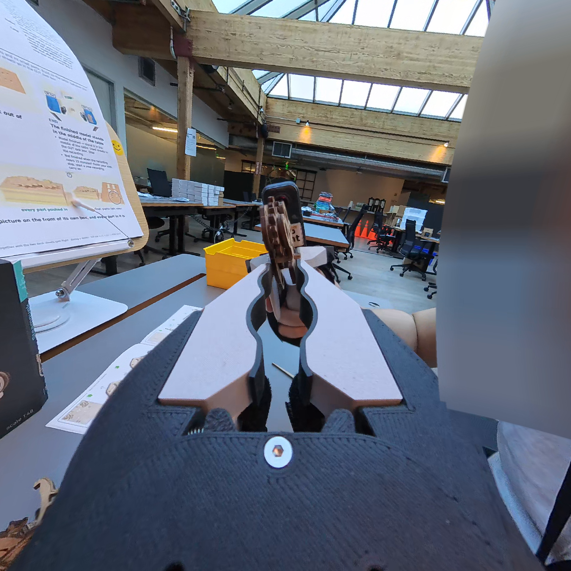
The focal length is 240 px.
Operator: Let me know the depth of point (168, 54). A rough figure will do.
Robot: Point (168, 54) sits 13 feet from the camera.
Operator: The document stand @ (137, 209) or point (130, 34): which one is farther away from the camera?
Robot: Ranking the document stand @ (137, 209) and point (130, 34) by depth, the farther comes out as point (130, 34).
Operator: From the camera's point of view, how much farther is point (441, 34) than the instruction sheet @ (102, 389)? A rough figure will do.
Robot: The range offset of point (441, 34) beyond the instruction sheet @ (102, 389) is 10 feet.
